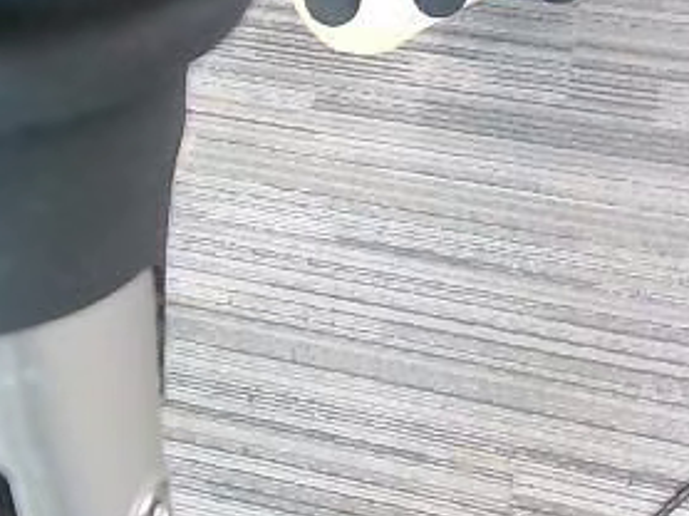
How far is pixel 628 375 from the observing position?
1.825 ft

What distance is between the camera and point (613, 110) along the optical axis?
2.010 feet

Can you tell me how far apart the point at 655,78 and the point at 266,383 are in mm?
378

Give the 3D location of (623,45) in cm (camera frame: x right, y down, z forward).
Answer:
(21.7, -16.7, 63.0)

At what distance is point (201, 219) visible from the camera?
0.585m

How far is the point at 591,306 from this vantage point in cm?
56.8

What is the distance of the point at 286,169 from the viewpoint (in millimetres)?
598

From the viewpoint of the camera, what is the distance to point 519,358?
0.556m

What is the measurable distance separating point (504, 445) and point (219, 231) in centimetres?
25.0

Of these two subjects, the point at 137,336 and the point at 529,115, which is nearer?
the point at 137,336

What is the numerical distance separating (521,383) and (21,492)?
51.6 cm

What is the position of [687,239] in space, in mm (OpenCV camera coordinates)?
(243, -14, 584)

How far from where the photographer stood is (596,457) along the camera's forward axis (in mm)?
540

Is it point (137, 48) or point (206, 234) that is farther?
point (206, 234)

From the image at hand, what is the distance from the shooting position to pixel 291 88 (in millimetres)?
620

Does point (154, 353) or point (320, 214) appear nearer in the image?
point (154, 353)

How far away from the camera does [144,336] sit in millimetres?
62

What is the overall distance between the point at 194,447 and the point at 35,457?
0.493 metres

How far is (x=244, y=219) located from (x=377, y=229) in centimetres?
10.1

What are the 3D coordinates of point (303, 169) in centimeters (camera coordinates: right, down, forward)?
(-3.2, -6.8, 59.8)

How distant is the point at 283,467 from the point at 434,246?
189mm
